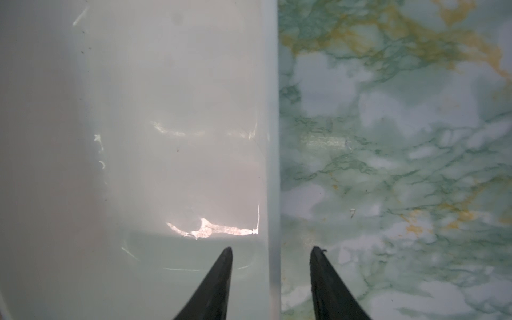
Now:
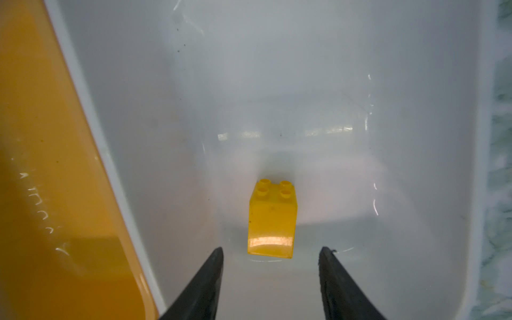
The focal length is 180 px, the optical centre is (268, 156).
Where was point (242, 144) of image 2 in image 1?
[142, 152]
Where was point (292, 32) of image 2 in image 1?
[191, 56]
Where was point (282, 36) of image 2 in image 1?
[182, 59]
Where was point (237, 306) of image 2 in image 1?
[109, 307]
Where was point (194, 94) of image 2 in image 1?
[96, 96]
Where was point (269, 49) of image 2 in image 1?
[170, 68]
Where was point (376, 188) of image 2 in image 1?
[262, 213]
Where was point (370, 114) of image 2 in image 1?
[258, 144]
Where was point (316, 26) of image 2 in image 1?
[213, 55]
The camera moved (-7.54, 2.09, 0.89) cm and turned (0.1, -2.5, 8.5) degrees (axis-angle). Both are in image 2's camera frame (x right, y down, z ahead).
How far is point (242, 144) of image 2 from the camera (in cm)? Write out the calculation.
In image 1: (142, 152)
Lens distortion: small
With the camera's turn undone = (142, 152) rotated by (-0.1, 2.5, -8.5) degrees = (154, 170)
Shift in x = 154 - 242 = -88 px
Pixels from centre = 154 - 268 = -114 px
Depth = (focal length × move right - pixels from centre × move ahead) / shift = (180 × (-7.54) - (-114) × 0.89) / (-88) = (-1357.2 - (-101.46)) / (-88) = -1255.74 / (-88) = 14.3 cm
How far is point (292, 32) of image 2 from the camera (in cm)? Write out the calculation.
In image 1: (191, 56)
Lens distortion: small, but non-square pixels can throw off triangulation
Depth by eye ≈ 12.2 cm
